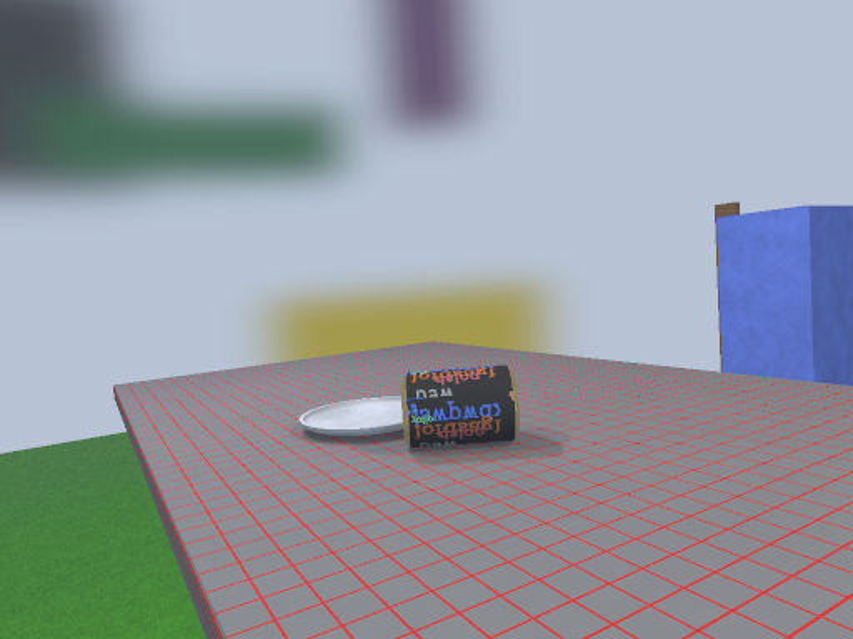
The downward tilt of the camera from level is 4 degrees.
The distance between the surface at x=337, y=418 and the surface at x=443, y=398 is 8 in.
